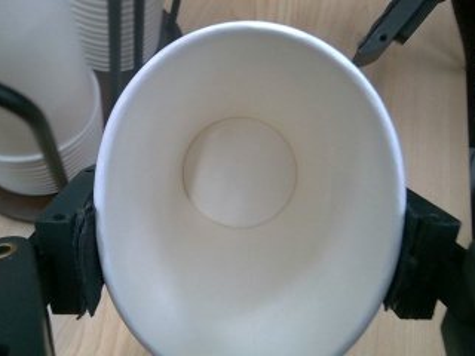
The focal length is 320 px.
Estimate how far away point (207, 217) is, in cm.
14.4
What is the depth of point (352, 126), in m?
0.082
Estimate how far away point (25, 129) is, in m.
0.136
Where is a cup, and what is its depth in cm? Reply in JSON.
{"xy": [244, 193], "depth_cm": 14.0}
